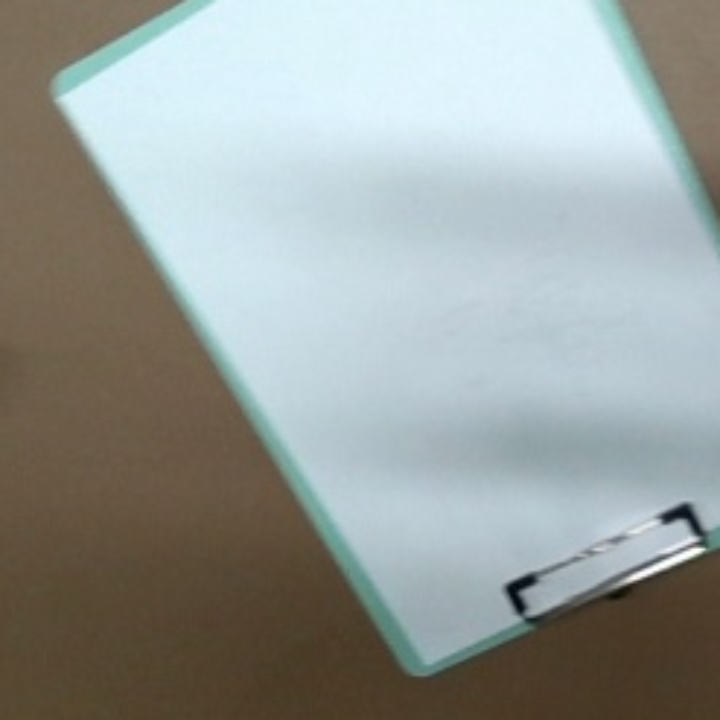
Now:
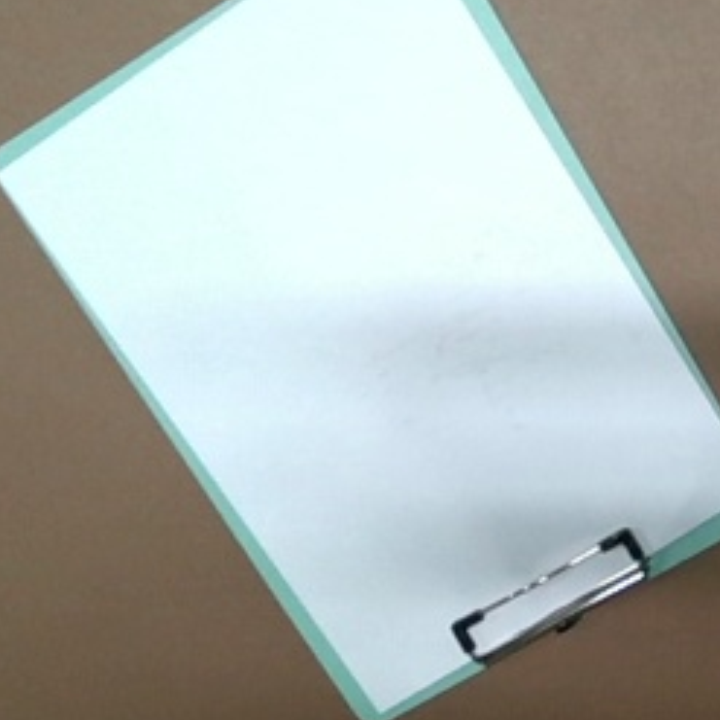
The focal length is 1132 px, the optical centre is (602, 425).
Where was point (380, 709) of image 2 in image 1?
[427, 662]
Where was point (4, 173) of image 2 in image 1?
[68, 96]
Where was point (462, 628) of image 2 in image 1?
[514, 589]
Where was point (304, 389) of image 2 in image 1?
[370, 340]
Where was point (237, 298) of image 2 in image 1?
[306, 243]
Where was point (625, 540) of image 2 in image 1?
[685, 515]
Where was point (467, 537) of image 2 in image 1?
[526, 500]
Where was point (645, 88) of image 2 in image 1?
out of view
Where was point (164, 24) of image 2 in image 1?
out of view
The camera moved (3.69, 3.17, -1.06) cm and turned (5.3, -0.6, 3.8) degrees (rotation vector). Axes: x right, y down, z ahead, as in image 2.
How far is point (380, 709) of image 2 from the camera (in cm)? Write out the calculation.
Match in image 1: (427, 662)
Lens distortion: small
Without the rotation = (427, 662) rotated by (-5.3, 0.6, -3.8) degrees = (455, 784)
Disparity in x = 455 − 380 = 75 px
Pixels from centre = 455 − 602 = -147 px
Depth = (focal length × move right − pixels from centre × move ahead) ÷ disparity = (1132 × 3.69 − (-147) × (-1.06)) ÷ 75 = (4177.08 − 155.82) ÷ 75 = 4021.26 ÷ 75 = 53.6 cm
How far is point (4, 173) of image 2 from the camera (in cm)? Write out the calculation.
Match in image 1: (68, 96)
Lens distortion: small
Without the rotation = (68, 96) rotated by (-5.3, 0.6, -3.8) degrees = (77, 243)
Disparity in x = 77 − 4 = 73 px
Pixels from centre = 77 − 602 = -525 px
Depth = (focal length × move right − pixels from centre × move ahead) ÷ disparity = (1132 × 3.69 − (-525) × (-1.06)) ÷ 73 = (4177.08 − 556.5) ÷ 73 = 3620.58 ÷ 73 = 49.6 cm
